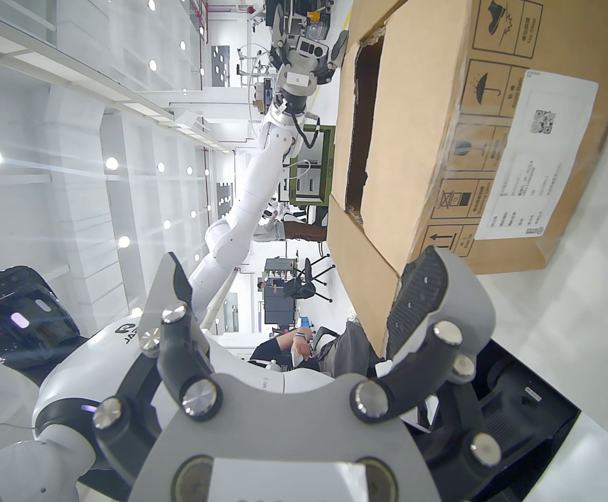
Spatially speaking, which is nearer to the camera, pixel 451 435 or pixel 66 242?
pixel 451 435

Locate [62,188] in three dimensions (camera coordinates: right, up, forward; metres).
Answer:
(-3.859, 0.911, 3.555)

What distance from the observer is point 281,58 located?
37.2 centimetres

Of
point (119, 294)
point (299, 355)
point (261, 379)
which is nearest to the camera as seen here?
point (261, 379)

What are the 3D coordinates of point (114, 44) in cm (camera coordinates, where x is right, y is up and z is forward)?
(-339.9, 374.1, 387.9)

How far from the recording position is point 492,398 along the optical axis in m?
0.572

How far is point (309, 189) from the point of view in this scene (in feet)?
7.564

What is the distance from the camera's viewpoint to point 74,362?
0.374 m

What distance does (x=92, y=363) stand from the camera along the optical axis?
14.49 inches

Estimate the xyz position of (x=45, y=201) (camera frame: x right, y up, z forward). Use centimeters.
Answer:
(-391.8, 66.0, 332.2)

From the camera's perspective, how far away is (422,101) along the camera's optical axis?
6.01 inches

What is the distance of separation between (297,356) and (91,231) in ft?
15.611

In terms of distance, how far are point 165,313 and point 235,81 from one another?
313.87 inches

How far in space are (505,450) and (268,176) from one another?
2.888 feet

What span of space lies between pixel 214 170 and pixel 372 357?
7392 mm

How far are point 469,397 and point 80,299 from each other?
218.77 inches

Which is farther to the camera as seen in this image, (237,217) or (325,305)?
(325,305)

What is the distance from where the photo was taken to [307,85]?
398 mm

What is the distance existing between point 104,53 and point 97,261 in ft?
12.440

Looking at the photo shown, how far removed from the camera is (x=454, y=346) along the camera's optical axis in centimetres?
6.6

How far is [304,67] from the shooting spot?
0.386 meters

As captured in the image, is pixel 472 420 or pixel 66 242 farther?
pixel 66 242

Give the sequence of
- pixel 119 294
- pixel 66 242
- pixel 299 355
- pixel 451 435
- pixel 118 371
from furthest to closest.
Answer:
1. pixel 119 294
2. pixel 66 242
3. pixel 299 355
4. pixel 118 371
5. pixel 451 435
